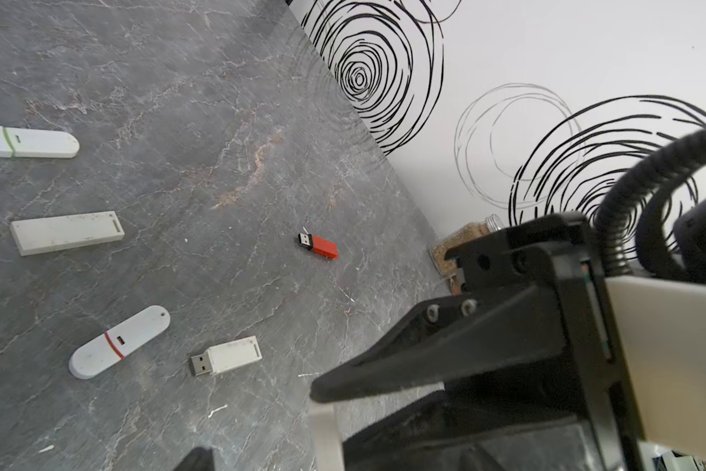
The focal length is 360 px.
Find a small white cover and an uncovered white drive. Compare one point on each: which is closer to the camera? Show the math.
Small white cover: at (328, 442), depth ≈ 10.4 cm
Uncovered white drive: at (223, 356), depth ≈ 25.6 cm
Comparison: 10.4 < 25.6
Answer: small white cover
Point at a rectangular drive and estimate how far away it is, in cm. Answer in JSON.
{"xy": [68, 233], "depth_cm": 21.9}
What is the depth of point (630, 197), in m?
0.123
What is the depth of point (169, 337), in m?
0.242
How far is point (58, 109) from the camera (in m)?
0.259
